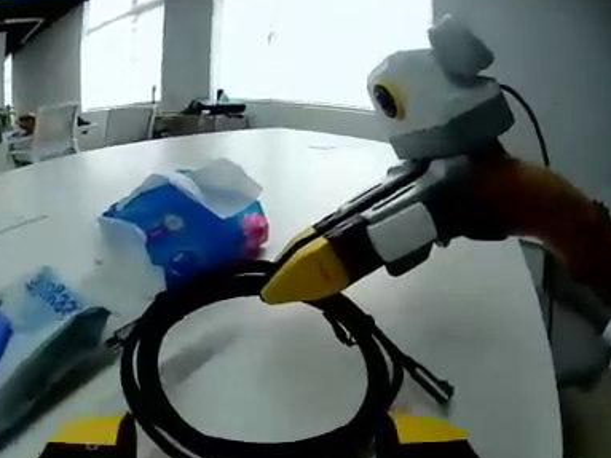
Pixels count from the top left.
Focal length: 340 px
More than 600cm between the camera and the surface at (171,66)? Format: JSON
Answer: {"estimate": false}
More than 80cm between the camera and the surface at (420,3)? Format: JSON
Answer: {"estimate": true}
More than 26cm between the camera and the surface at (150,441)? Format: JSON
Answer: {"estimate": false}
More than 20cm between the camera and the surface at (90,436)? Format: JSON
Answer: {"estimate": false}
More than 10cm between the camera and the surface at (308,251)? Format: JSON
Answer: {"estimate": true}
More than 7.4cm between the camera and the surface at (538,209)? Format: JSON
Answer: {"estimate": true}
